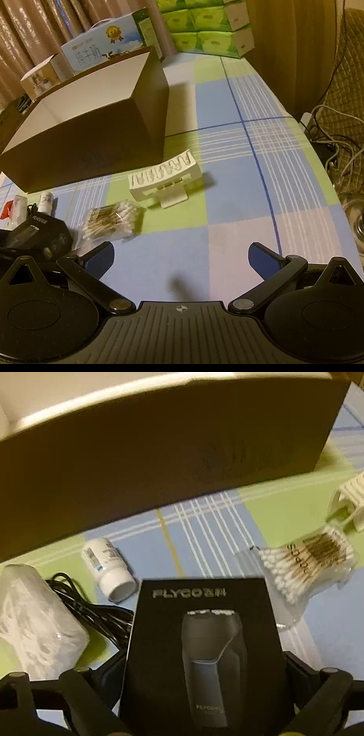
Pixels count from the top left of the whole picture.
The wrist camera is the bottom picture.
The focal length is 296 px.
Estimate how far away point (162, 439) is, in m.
0.19
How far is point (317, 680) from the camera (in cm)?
10.3
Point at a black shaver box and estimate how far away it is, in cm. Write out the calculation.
Location: (204, 649)
Edge pixels: (127, 658), (283, 657)
Span in the image = sqrt((283 - 127)**2 + (658 - 657)**2) = 156 px
Real span ~ 7.7 cm
Distance = focal length * real span / span in the image = 296 * 7.7 / 156 = 14.6 cm
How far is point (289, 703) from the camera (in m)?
0.12
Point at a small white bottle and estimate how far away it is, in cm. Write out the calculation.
Location: (108, 569)
Edge pixels: (93, 578), (124, 560)
Span in the image = sqrt((124 - 93)**2 + (578 - 560)**2) = 36 px
Real span ~ 2.6 cm
Distance = focal length * real span / span in the image = 296 * 2.6 / 36 = 21.4 cm
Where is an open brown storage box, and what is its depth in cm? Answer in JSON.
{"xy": [143, 463], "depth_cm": 20.4}
